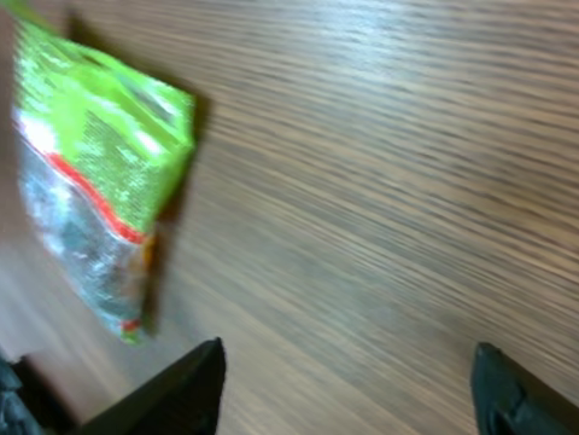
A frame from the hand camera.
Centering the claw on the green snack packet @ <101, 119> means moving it 12.6 centimetres to the left and 3.4 centimetres up.
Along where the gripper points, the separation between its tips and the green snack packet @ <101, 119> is 12.6 centimetres.
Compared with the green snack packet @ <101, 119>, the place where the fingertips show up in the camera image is lower.
